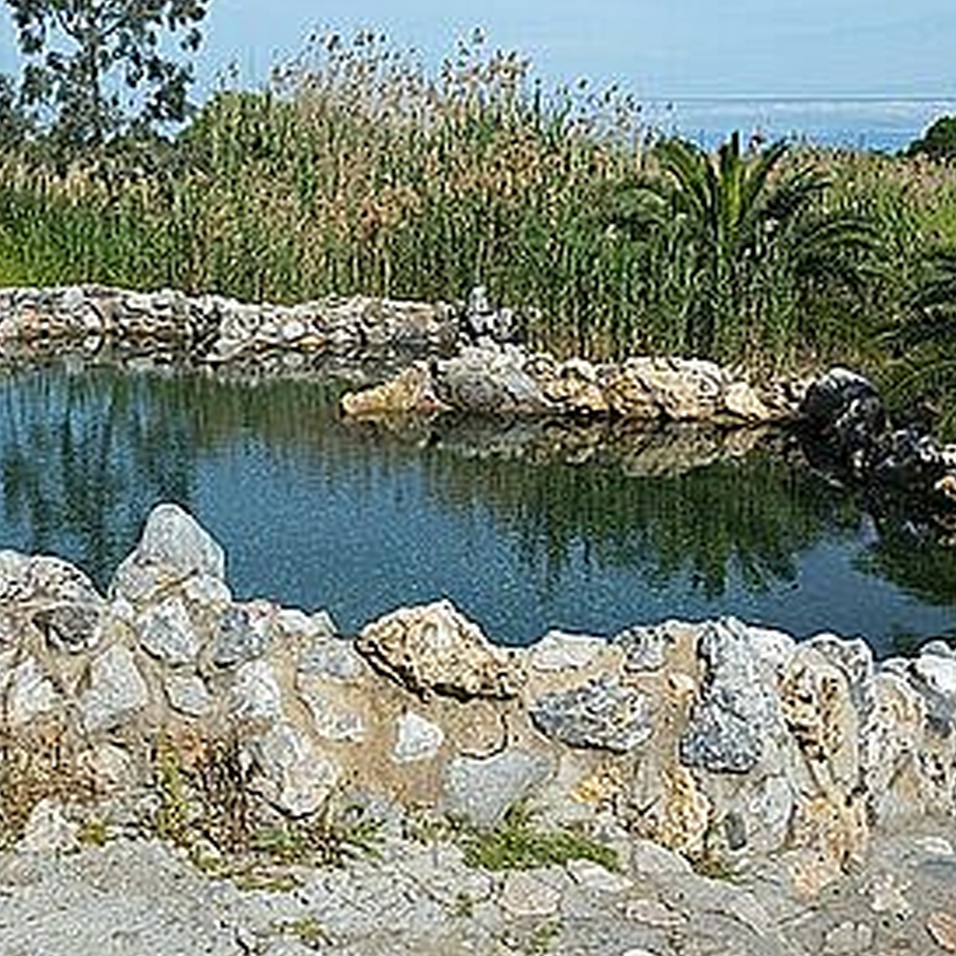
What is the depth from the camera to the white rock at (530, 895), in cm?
354.3
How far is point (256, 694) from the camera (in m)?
3.920
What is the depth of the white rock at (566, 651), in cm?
408.2
